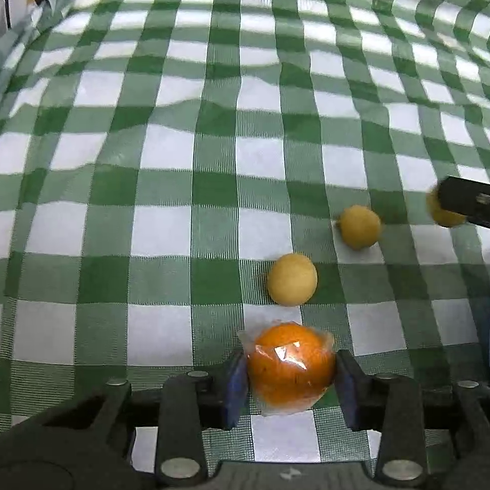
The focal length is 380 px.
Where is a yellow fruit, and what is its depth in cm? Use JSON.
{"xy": [293, 277], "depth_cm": 19.4}
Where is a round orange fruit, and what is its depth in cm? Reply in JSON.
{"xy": [291, 362], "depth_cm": 13.0}
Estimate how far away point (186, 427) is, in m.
0.073
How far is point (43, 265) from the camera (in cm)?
17.1
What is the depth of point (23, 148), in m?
0.191
